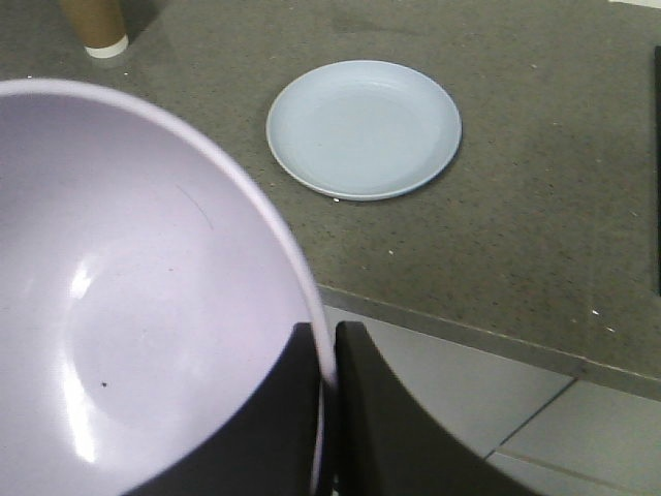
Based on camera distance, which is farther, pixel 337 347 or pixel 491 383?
pixel 491 383

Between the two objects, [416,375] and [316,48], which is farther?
[316,48]

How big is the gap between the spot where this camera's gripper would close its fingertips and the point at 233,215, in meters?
0.05

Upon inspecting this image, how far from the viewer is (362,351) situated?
0.328 ft

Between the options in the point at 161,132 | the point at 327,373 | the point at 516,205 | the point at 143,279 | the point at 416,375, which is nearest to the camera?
the point at 327,373

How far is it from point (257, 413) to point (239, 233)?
6.9cm

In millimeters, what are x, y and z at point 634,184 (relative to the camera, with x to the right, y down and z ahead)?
(330, -51, 563)

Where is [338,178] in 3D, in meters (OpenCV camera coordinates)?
(0.008, -0.059, 0.572)

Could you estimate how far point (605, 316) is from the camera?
1.559 ft

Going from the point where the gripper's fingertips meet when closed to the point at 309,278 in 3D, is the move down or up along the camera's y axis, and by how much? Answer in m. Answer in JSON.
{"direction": "up", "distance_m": 0.020}

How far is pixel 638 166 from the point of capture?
1.895 ft

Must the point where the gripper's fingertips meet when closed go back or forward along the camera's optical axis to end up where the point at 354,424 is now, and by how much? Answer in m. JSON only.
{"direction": "back", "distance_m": 0.042}

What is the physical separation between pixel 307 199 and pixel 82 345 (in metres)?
0.41

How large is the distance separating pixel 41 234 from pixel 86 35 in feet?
2.11

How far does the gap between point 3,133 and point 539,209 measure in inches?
20.38

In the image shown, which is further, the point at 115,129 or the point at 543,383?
the point at 543,383

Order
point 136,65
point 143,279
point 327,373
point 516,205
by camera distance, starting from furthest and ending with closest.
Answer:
point 136,65 → point 516,205 → point 143,279 → point 327,373

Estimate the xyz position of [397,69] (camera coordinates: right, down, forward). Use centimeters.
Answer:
(8.2, -20.3, 64.5)

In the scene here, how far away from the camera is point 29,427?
152 millimetres

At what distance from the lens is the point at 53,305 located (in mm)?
162

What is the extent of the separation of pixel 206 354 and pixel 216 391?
0.037 ft

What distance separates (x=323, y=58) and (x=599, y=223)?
40.6 cm

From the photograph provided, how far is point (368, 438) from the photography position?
0.07m

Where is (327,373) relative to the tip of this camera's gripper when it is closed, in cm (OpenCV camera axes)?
(-0.1, -0.1, -1.6)

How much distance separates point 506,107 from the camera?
0.64 meters

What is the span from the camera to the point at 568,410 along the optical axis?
1.824ft

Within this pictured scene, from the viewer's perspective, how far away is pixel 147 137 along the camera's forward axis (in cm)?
13.2
